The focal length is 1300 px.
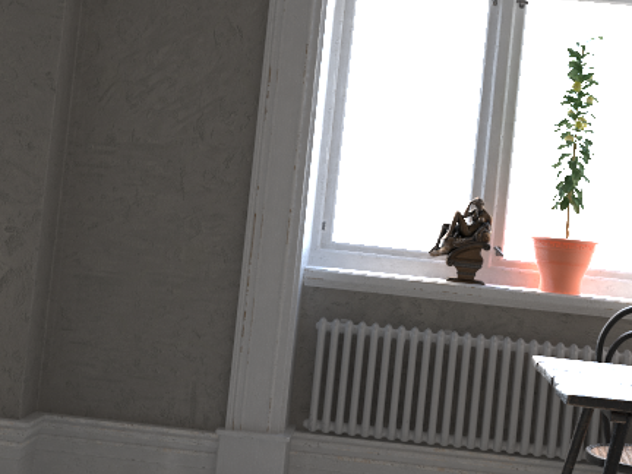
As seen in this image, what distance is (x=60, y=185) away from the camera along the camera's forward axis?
188 inches

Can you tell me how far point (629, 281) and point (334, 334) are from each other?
1.17m

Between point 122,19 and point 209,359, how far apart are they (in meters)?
1.29

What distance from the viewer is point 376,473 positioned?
4.91m

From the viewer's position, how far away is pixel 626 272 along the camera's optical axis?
5.03 metres

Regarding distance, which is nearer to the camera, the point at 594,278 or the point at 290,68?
the point at 290,68

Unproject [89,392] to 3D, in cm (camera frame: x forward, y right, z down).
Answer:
(479, -82, 56)

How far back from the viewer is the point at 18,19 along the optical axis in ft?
15.0

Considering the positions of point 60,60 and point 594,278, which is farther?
point 594,278

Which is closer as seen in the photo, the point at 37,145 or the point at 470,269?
the point at 37,145

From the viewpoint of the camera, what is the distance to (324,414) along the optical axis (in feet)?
15.9

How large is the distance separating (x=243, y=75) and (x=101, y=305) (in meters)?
0.99

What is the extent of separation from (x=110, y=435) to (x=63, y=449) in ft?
0.61

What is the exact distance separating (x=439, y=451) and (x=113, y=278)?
136 cm

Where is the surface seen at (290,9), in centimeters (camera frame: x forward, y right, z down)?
(468, -9, -83)

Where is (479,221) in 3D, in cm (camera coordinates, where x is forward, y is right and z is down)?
(491, 62, -6)

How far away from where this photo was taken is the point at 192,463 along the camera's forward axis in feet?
15.6

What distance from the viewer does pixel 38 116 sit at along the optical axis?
4584mm

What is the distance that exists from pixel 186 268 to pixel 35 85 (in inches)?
33.5

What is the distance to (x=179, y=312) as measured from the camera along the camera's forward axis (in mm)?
4759

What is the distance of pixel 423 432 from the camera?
485 cm
